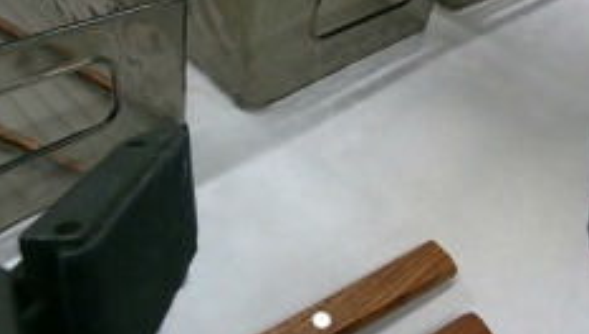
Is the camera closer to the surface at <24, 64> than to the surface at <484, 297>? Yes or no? yes
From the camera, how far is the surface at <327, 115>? The depth of the surface at <327, 115> is 275 millimeters.
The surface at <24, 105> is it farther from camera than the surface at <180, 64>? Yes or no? yes
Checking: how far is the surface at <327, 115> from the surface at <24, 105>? As the crow flies, the surface at <327, 115> to the surface at <24, 105> is 137 millimeters.
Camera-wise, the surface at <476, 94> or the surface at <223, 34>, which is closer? Measured from the camera, the closer of the surface at <476, 94> and the surface at <223, 34> is the surface at <223, 34>.
